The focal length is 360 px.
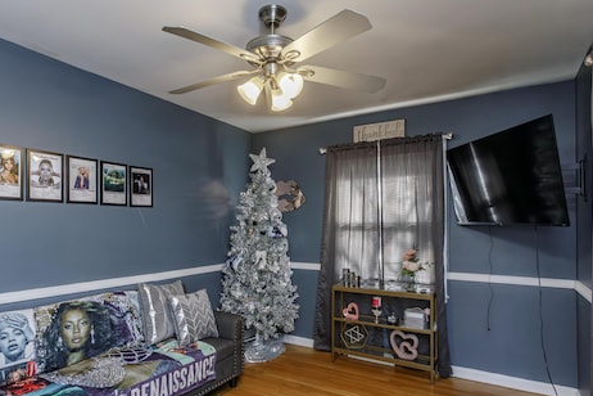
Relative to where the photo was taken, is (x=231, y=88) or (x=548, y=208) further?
(x=231, y=88)

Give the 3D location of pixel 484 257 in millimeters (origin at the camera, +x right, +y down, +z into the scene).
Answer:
(1797, 592, 3609)

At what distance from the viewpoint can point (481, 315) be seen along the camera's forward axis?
3.57 meters

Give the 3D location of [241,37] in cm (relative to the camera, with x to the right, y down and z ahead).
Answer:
(-38, -107, 247)

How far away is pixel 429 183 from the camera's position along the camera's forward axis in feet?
12.5

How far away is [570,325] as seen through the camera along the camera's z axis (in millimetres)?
3223

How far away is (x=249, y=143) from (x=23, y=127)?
9.27ft

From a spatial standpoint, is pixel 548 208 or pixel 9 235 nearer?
pixel 9 235

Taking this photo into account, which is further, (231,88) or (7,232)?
(231,88)

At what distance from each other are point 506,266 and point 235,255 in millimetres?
2763

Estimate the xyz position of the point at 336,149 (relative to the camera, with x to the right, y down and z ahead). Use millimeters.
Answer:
(451, -551, 4323)

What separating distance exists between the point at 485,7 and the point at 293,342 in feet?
12.5

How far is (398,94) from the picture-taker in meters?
3.64

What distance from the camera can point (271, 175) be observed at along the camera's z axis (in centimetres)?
478

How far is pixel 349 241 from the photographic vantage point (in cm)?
418

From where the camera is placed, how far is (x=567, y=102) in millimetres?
3400

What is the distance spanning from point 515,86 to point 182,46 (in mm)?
2966

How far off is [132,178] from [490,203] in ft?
10.4

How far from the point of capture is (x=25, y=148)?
2.44 metres

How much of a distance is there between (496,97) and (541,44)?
0.94m

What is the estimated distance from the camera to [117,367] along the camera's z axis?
227cm

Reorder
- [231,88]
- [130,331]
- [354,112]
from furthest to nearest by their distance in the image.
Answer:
[354,112], [231,88], [130,331]

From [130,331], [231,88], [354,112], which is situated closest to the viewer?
[130,331]
